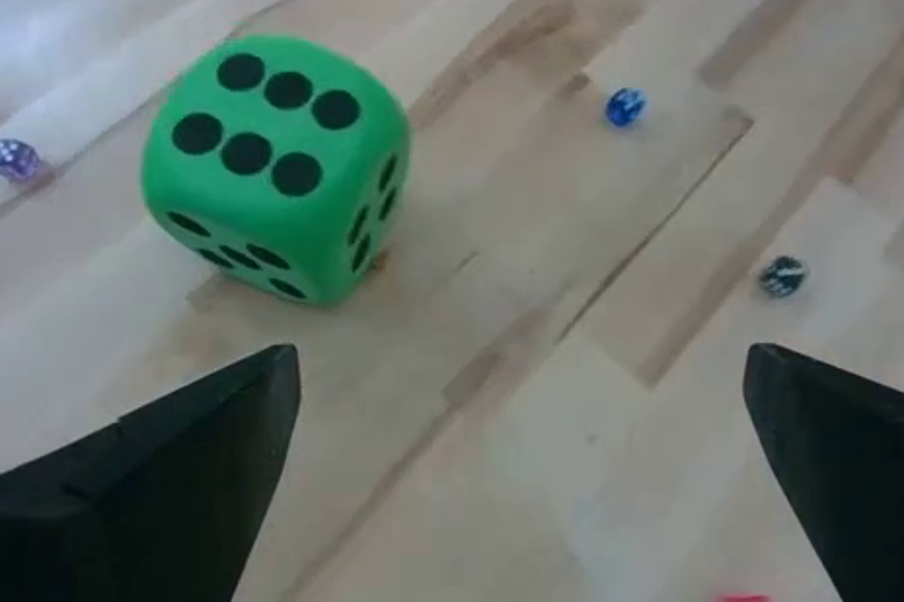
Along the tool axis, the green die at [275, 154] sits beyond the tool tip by 12 cm.
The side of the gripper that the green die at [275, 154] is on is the left.
